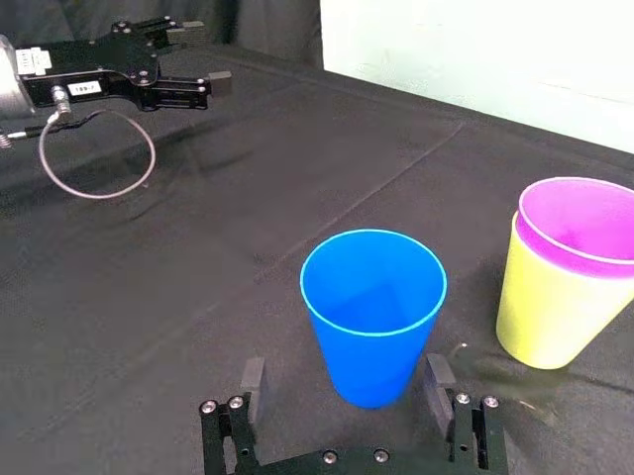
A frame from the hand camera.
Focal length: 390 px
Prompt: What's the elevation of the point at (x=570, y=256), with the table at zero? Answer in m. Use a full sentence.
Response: The point at (x=570, y=256) is 0.093m above the table.

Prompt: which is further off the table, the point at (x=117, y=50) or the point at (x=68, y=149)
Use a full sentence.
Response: Of the point at (x=117, y=50) and the point at (x=68, y=149), the point at (x=117, y=50) is higher.

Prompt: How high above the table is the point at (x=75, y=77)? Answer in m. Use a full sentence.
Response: Measured up from the table, the point at (x=75, y=77) is at 0.120m.

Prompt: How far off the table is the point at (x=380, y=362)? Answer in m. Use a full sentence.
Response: Measured up from the table, the point at (x=380, y=362) is at 0.056m.

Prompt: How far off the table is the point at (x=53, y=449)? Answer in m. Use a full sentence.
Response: The point at (x=53, y=449) is 0.000m above the table.

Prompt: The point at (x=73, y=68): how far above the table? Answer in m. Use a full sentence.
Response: The point at (x=73, y=68) is 0.125m above the table.

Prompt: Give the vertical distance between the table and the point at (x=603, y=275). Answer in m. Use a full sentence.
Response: Measured up from the table, the point at (x=603, y=275) is at 0.087m.

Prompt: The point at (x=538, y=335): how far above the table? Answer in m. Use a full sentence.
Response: The point at (x=538, y=335) is 0.034m above the table.

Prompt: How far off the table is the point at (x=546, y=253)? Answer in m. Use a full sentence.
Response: Measured up from the table, the point at (x=546, y=253) is at 0.088m.

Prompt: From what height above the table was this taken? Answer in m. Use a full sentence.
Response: The lens's height over the table is 0.209m.

